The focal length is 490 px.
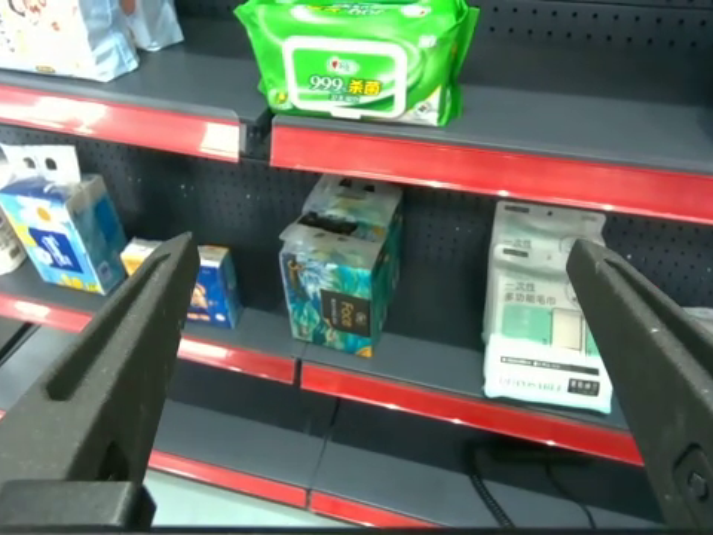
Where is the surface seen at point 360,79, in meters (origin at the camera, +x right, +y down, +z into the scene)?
(0.004, -0.170, 0.445)

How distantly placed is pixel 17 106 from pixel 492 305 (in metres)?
0.646

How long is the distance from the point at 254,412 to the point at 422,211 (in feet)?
1.824

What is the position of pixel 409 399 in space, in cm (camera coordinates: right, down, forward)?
(7.7, 18.9, 70.1)

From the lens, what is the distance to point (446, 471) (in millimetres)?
961

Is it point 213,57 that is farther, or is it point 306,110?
point 213,57

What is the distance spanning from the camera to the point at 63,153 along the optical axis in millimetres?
729

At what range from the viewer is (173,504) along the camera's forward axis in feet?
3.271

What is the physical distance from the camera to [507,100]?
519 millimetres

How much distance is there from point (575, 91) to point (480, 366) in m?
0.397

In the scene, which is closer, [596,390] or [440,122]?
[440,122]

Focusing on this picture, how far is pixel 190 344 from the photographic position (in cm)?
75.7

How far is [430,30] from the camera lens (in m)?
0.415

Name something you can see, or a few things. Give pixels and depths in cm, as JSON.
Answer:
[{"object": "green wipes pack", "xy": [354, 61], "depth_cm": 43.5}]

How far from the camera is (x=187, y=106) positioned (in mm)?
490

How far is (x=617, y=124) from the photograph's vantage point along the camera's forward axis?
47.7 centimetres

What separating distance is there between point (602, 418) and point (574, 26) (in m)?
0.513

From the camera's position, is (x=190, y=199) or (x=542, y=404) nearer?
(x=542, y=404)
